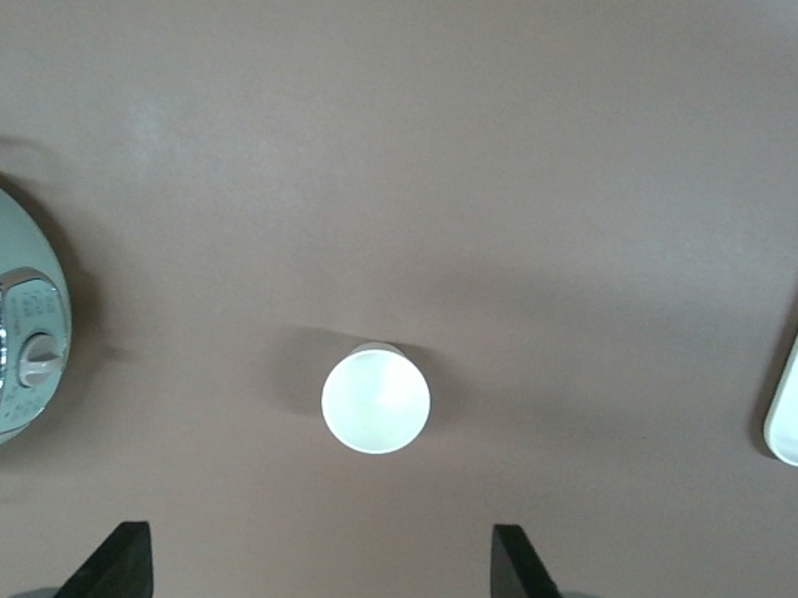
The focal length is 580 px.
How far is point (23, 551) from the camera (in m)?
0.539
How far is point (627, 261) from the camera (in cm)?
46.9
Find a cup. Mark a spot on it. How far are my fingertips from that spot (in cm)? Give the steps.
Where the fingertips would meet: pixel (321, 556), depth ≈ 16.4 cm
Cup: pixel (375, 399), depth ≈ 41.3 cm
Ahead = object depth - fingertip depth = 41.3 - 16.4 = 24.9 cm
Right of the fingertips ≈ 2.3 cm
Down from the fingertips ≈ -1.9 cm
Straight-line distance = √(ahead² + right² + down²) = √(24.9² + 2.3² + (-1.9)²) = 25.1 cm
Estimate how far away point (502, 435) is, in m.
0.502
